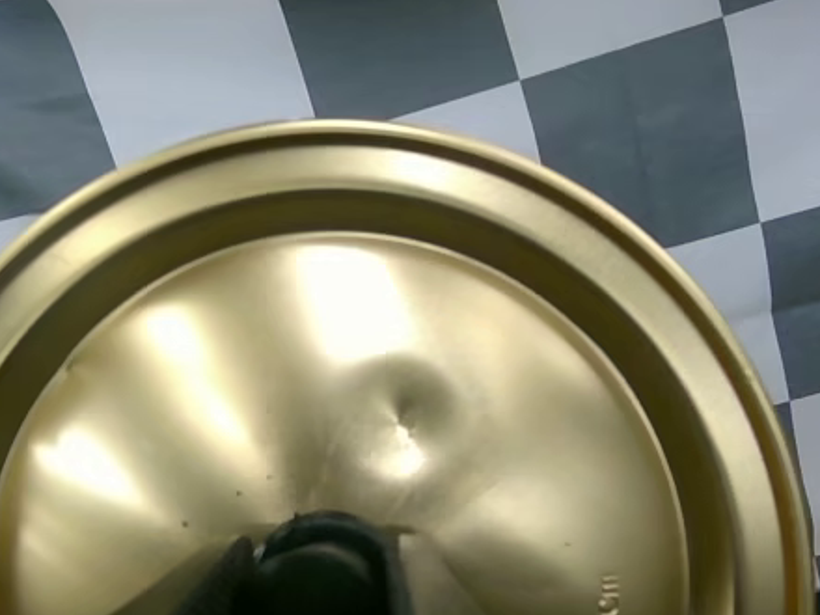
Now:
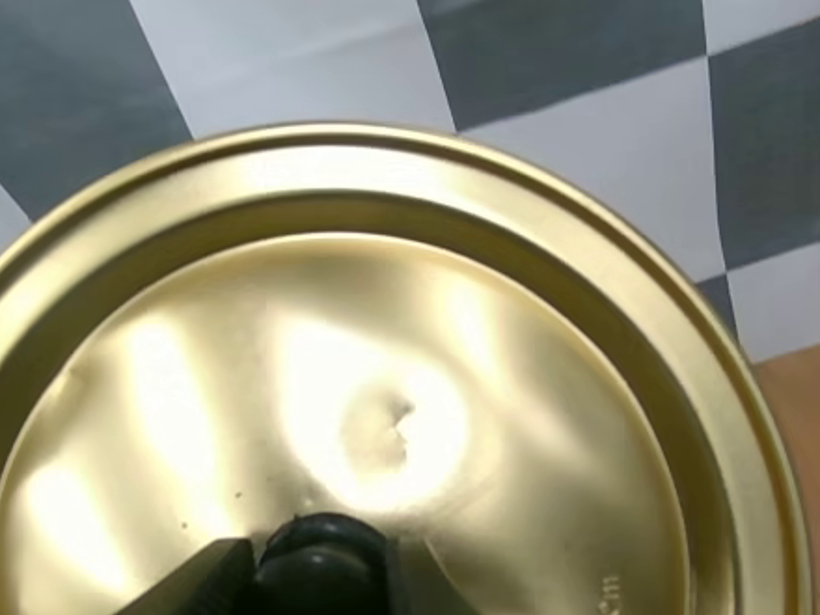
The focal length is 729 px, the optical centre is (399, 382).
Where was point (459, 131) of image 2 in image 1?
hidden
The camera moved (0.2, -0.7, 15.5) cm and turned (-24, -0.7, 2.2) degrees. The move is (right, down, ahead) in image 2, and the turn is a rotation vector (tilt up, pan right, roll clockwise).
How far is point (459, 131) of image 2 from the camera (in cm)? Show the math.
In image 1: hidden, so can't triangulate
Estimated depth ≈ 46.5 cm
